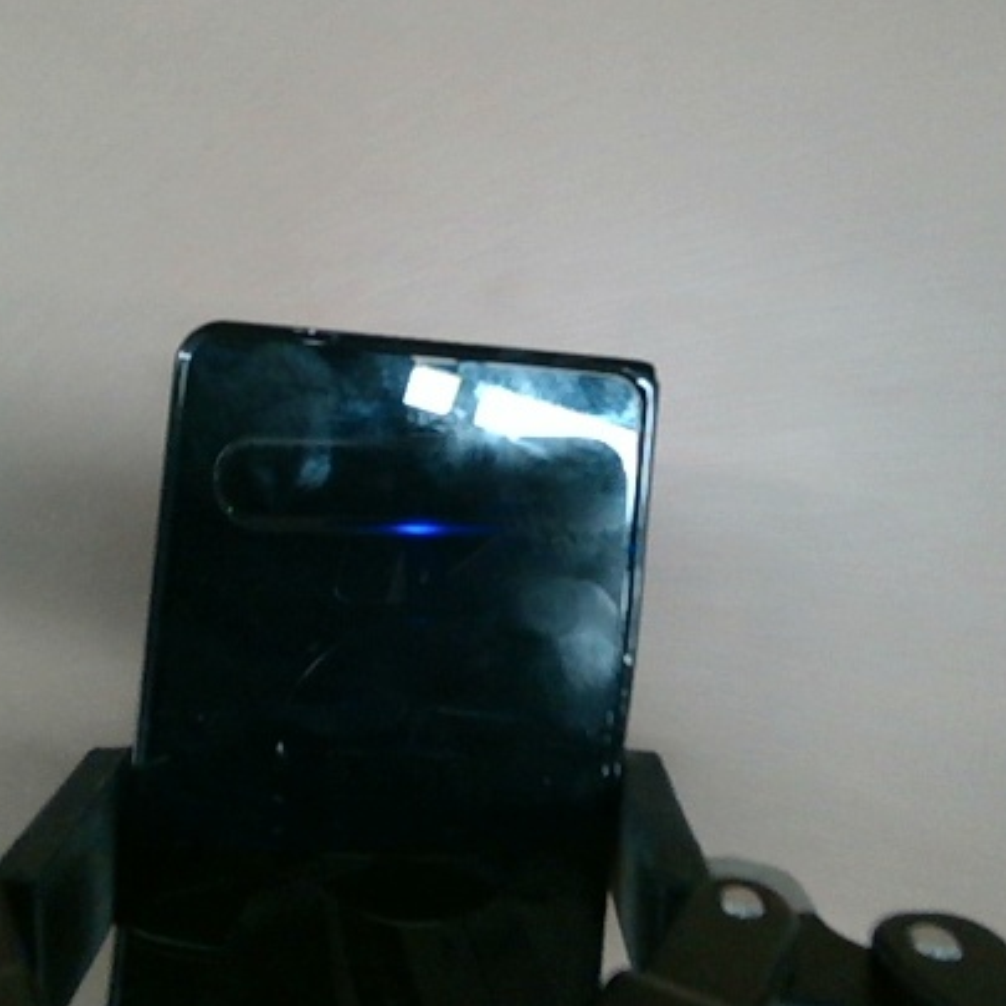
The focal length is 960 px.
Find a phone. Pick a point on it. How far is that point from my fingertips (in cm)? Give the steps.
Where the fingertips would meet: at (380, 786), depth ≈ 16.4 cm
Phone: at (391, 654), depth ≈ 13.7 cm
Ahead = object depth − fingertip depth = 13.7 − 16.4 = -2.7 cm
Right of the fingertips ≈ 0.3 cm
Down from the fingertips ≈ -2.9 cm
Distance = √(ahead² + right² + down²) = √((-2.7)² + 0.3² + (-2.9)²) = 4.0 cm
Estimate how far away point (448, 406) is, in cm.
13.8
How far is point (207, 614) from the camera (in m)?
0.137
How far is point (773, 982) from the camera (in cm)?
9.7
